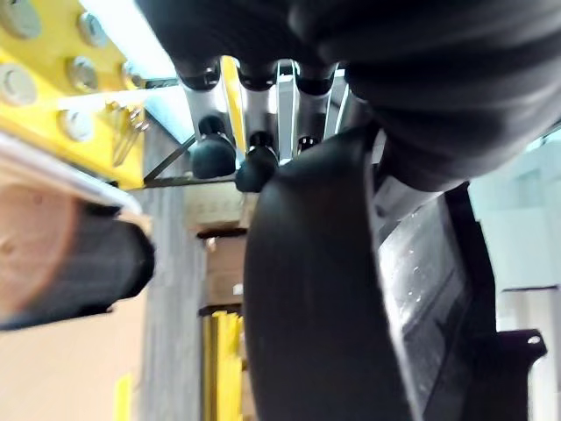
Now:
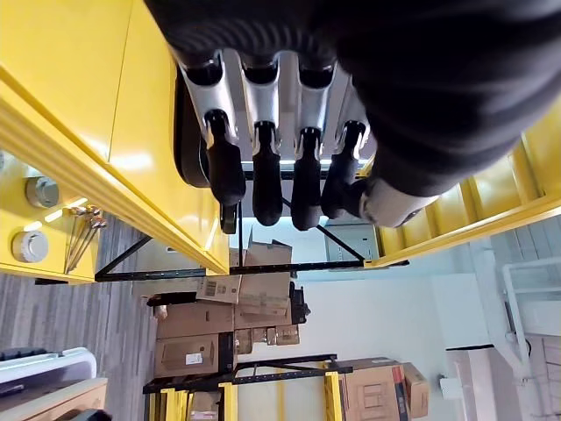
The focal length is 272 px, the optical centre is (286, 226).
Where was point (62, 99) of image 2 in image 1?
out of view
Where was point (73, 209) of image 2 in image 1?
[113, 103]
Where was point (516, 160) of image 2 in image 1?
out of view
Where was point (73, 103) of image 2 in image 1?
out of view
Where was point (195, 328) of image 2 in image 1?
[242, 261]
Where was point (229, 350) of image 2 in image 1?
hidden
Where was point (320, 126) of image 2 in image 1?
moved
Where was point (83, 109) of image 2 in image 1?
out of view
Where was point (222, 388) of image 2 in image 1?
hidden
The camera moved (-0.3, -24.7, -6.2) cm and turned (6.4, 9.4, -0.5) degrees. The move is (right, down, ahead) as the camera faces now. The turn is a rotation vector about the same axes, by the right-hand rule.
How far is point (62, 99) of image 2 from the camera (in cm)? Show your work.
In image 1: out of view, so can't triangulate
Depth ≈ 20.3 cm
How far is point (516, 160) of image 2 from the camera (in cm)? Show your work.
In image 1: out of view, so can't triangulate
Depth ≈ 37.1 cm
